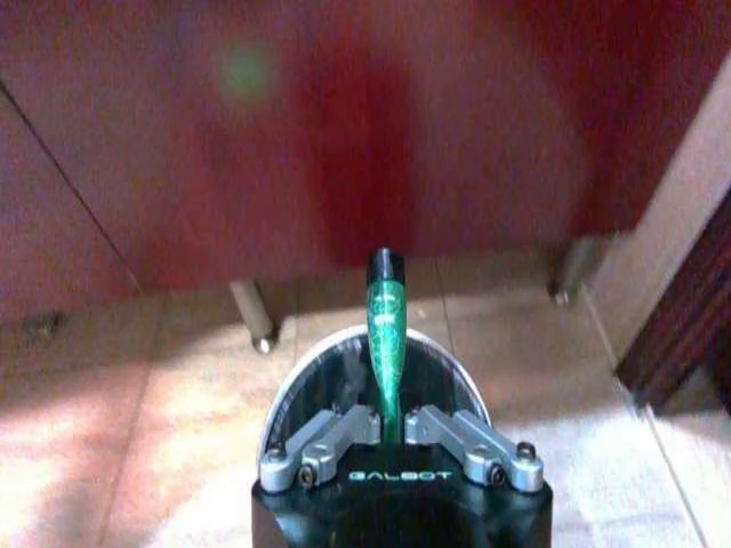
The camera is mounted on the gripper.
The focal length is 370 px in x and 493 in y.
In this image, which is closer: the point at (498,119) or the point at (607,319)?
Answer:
It looks like the point at (498,119) is nearer.
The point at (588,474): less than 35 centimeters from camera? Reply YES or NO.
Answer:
NO
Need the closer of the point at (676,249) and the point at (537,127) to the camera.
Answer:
The point at (537,127).
